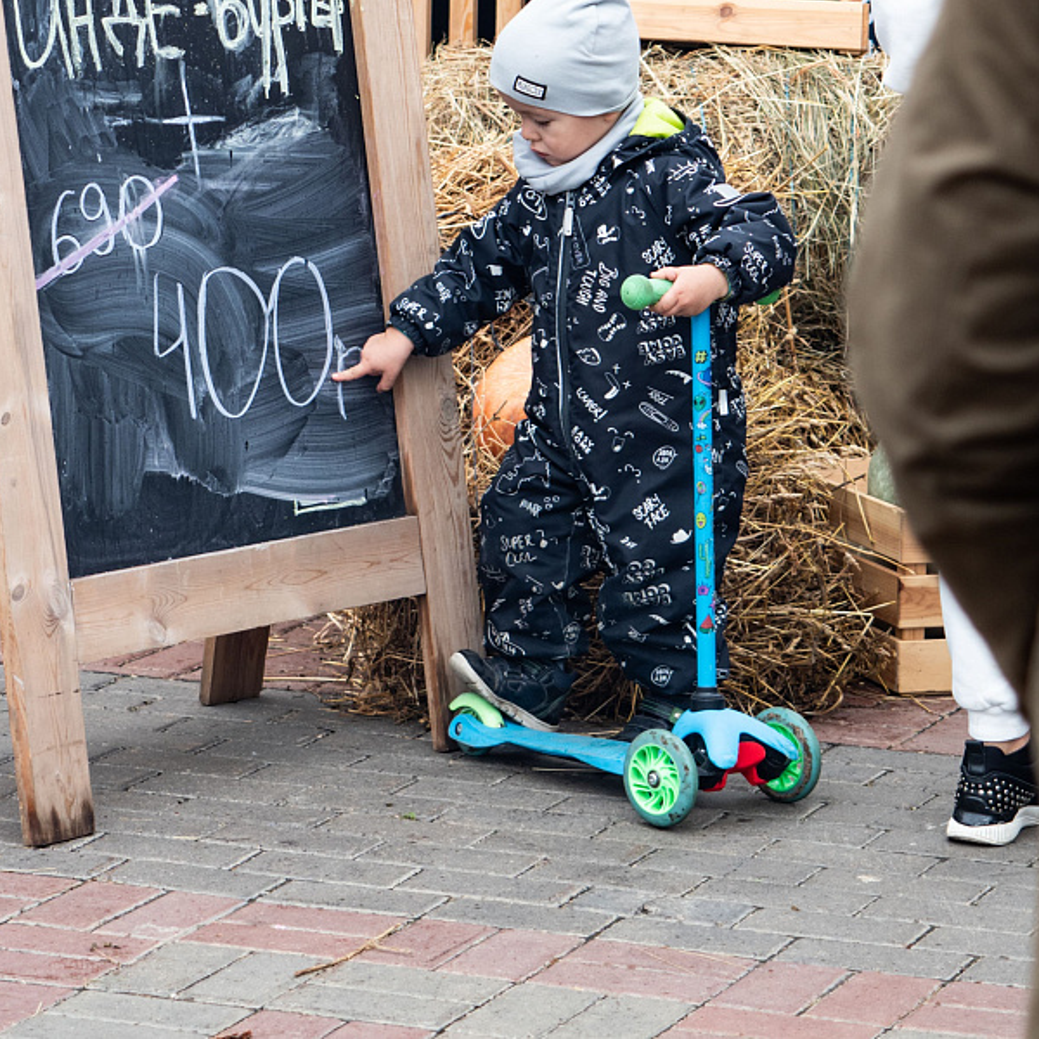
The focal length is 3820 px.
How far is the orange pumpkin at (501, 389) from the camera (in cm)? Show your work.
Edge pixels: (515, 342), (498, 455)
Physical span ≈ 28.4 cm
Apparent span = √((515 − 498)² + (455 − 342)²) = 114 px
Depth = focal length × physical span ÷ apparent span = 3820 × 28.4 ÷ 114 = 951.6 cm
